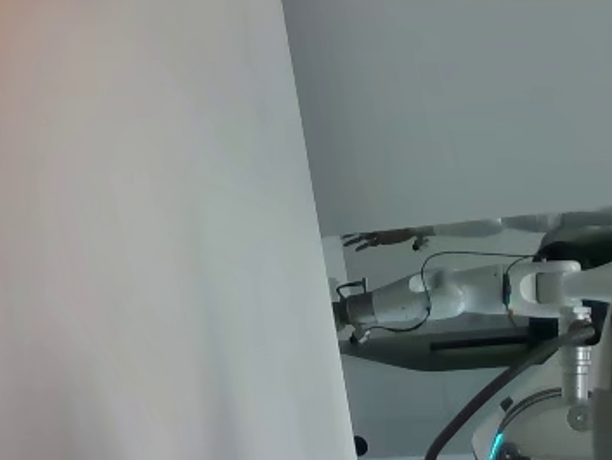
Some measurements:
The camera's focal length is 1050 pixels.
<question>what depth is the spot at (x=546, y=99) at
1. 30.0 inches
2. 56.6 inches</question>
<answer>1. 30.0 inches</answer>
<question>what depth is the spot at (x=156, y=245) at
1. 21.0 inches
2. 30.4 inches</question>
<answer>1. 21.0 inches</answer>
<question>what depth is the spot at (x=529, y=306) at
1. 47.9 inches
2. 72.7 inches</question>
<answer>2. 72.7 inches</answer>
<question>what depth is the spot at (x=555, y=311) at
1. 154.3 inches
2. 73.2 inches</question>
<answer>2. 73.2 inches</answer>
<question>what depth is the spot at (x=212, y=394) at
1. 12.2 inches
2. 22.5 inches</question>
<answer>2. 22.5 inches</answer>
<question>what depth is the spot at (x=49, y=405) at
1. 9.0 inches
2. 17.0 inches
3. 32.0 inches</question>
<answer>2. 17.0 inches</answer>
